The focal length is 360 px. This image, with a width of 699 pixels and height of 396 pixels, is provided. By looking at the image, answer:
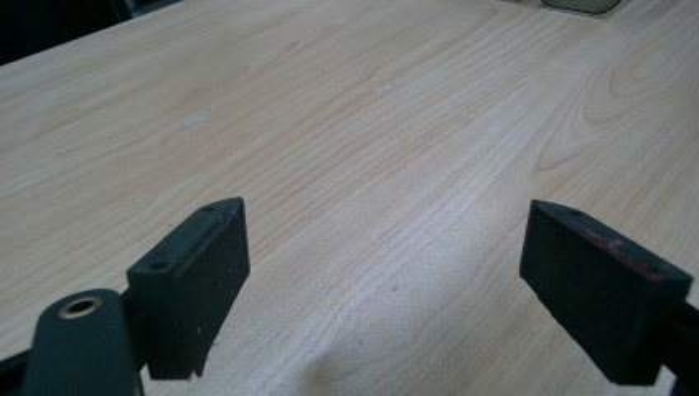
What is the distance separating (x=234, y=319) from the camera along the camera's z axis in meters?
0.13

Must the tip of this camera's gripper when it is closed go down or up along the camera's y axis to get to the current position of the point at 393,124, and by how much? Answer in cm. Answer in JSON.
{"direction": "up", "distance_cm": 4.9}

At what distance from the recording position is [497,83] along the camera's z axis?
0.21 metres

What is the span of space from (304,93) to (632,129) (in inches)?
7.17

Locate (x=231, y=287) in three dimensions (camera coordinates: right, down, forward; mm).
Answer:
(-29, 22, 86)

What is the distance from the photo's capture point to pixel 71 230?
0.573ft

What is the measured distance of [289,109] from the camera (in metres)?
0.22

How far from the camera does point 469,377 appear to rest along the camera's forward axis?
0.355ft

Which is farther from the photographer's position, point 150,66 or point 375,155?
point 150,66

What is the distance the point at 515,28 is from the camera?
0.26 meters

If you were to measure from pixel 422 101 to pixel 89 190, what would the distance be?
0.19 meters

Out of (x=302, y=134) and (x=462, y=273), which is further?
(x=302, y=134)

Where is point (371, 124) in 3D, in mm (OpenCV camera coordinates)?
(12, -42, 202)

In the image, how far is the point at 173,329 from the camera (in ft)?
0.21

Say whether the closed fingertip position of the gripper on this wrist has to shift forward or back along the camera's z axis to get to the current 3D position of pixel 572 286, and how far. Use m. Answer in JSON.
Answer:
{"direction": "back", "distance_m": 0.037}

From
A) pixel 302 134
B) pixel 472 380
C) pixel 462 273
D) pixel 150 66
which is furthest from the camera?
pixel 150 66

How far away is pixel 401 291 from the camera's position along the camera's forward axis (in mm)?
131

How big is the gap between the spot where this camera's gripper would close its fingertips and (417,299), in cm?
3.5

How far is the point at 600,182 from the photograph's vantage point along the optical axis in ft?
0.50

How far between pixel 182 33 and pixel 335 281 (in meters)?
0.33

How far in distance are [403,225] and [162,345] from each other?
0.10 meters

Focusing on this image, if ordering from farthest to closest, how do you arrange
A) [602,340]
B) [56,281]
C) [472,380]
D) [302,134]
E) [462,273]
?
[302,134] → [56,281] → [462,273] → [472,380] → [602,340]

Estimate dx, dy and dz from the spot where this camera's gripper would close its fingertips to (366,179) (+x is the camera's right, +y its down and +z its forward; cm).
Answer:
(-0.1, -1.7, 6.0)

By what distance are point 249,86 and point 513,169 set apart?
0.599ft

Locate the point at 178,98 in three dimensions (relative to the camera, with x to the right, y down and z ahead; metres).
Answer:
(-0.122, -0.071, 0.254)

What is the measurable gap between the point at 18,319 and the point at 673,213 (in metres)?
0.26

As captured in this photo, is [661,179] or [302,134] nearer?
[661,179]
